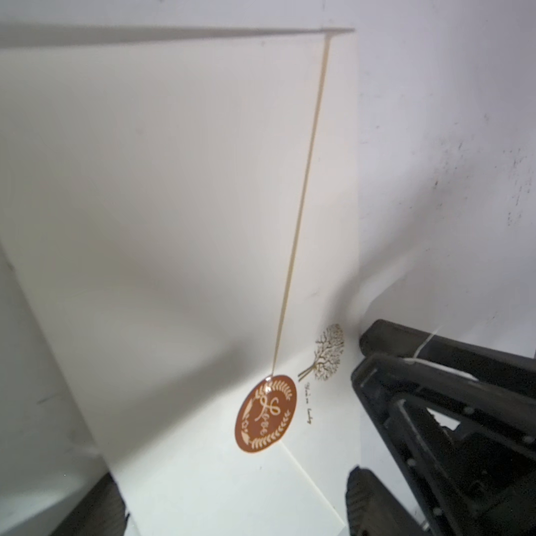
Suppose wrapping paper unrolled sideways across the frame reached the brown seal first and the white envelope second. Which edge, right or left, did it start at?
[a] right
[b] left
[a] right
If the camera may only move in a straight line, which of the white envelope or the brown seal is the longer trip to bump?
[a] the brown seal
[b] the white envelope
[a] the brown seal
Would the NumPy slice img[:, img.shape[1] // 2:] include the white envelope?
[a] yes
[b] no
[b] no
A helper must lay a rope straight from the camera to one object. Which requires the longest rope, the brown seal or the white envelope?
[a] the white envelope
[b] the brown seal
[b] the brown seal
